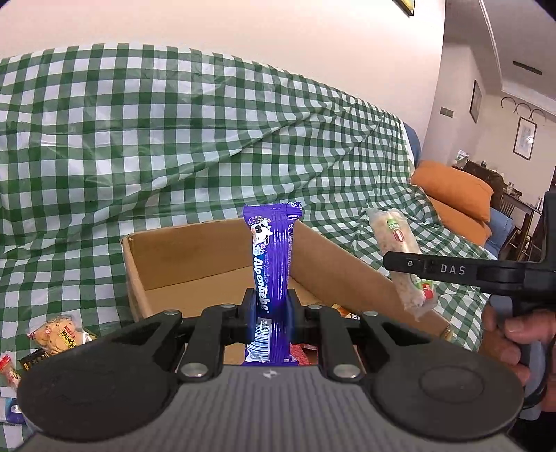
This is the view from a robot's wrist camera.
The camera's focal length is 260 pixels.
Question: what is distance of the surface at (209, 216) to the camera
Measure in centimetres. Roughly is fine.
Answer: 59 centimetres.

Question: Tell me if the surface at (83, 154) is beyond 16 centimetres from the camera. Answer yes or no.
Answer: Yes.

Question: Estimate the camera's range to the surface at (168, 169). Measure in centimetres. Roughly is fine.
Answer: 51 centimetres.

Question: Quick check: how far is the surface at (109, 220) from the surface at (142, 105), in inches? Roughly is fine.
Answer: 10 inches.

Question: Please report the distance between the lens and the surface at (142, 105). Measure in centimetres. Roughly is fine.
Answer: 45 centimetres.

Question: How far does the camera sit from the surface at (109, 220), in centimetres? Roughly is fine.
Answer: 46 centimetres.

